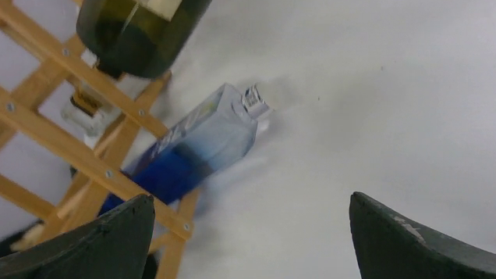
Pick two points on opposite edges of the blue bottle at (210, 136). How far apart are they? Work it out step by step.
Actual size ≈ 7.4 cm
Edges: (190, 111), (233, 163)
Apparent size = √((233 − 190)² + (163 − 111)²) = 67 px
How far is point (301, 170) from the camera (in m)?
0.39
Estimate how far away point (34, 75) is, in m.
0.34
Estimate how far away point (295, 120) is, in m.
0.39
